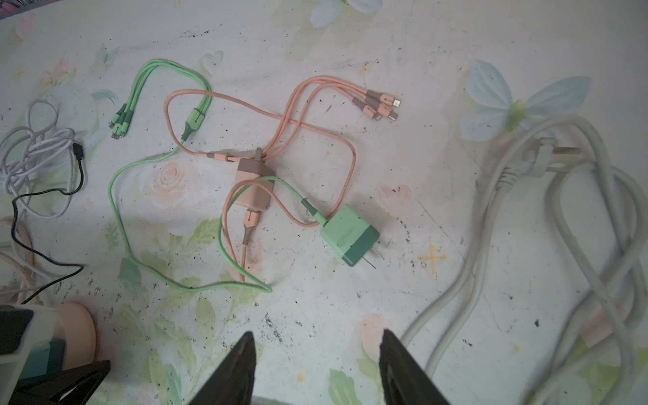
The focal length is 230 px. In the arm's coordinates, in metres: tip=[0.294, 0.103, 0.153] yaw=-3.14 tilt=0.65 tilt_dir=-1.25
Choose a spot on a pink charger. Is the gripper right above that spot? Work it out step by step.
Pink charger: at (254, 189)
Where the gripper would land: (347, 288)
Error right in the picture ≈ -0.088 m
Error up in the picture ≈ 0.092 m
Picture right, in the arm's axes = (cos(yaw), sin(yaw)) = (cos(-3.14), sin(-3.14)) = (-1.000, -0.002)
Picture up, in the arm's axes = (-sin(yaw), cos(yaw)) = (0.002, -1.000)
Move = error right * picture right + error up * picture up = -0.088 * (-1.000, -0.002) + 0.092 * (0.002, -1.000) = (0.088, -0.092) m
Target = tip + move = (0.294, 0.103) + (0.088, -0.092) = (0.382, 0.011) m
Distance to move = sqrt(0.088^2 + (-0.092)^2) = 0.127 m
Lined up (within 0.02 m)? 0.127 >= 0.02, so no
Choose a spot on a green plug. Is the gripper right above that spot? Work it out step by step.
Green plug: at (350, 235)
Where the gripper would land: (347, 288)
Error right in the picture ≈ 0.006 m
Error up in the picture ≈ 0.049 m
Picture right, in the arm's axes = (cos(yaw), sin(yaw)) = (cos(-3.14), sin(-3.14)) = (-1.000, -0.002)
Picture up, in the arm's axes = (-sin(yaw), cos(yaw)) = (0.002, -1.000)
Move = error right * picture right + error up * picture up = 0.006 * (-1.000, -0.002) + 0.049 * (0.002, -1.000) = (-0.006, -0.049) m
Target = tip + move = (0.294, 0.103) + (-0.006, -0.049) = (0.288, 0.054) m
Distance to move = sqrt((-0.006)^2 + (-0.049)^2) = 0.049 m
Lined up (within 0.02 m)? 0.049 >= 0.02, so no
